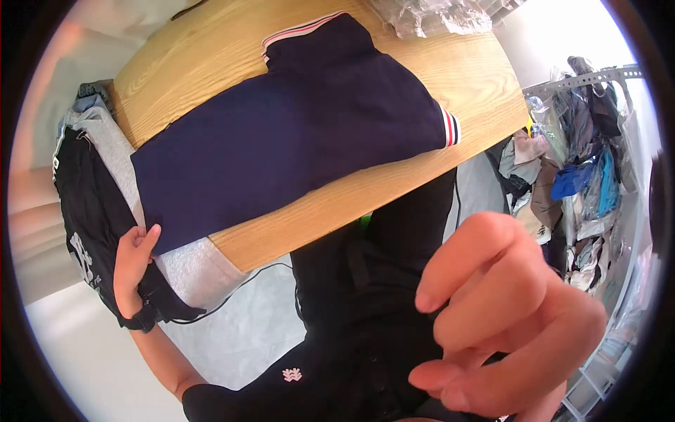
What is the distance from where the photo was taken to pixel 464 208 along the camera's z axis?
1045 mm

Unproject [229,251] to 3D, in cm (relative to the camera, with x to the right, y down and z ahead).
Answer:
(-17.5, 7.6, 30.1)

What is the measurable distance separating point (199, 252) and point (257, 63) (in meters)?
0.31

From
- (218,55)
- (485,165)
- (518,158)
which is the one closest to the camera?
(218,55)

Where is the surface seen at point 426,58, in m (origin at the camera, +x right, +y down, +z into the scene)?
(0.140, -0.238, 0.273)

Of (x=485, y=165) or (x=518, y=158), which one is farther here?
(x=485, y=165)

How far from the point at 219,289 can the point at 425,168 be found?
0.39 m

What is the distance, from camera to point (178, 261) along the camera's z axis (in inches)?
11.32

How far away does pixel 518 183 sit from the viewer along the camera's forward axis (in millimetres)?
869

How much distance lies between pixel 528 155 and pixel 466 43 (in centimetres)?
92.6

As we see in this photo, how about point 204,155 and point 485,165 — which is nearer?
point 204,155

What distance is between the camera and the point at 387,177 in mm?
300

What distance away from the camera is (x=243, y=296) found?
44.07 inches

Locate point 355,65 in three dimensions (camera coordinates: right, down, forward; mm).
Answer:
(20, -186, 247)

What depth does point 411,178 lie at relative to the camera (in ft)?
0.99

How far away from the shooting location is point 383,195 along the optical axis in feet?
1.00

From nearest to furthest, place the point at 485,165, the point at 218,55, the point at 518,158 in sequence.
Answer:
the point at 218,55 → the point at 518,158 → the point at 485,165

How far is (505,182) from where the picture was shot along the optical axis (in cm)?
93.2

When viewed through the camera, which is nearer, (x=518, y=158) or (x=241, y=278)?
(x=241, y=278)

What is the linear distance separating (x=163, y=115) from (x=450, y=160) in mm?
506

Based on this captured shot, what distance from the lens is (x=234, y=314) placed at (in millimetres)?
1156

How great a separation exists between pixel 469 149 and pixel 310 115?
0.833 feet

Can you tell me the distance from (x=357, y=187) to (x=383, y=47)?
230 mm
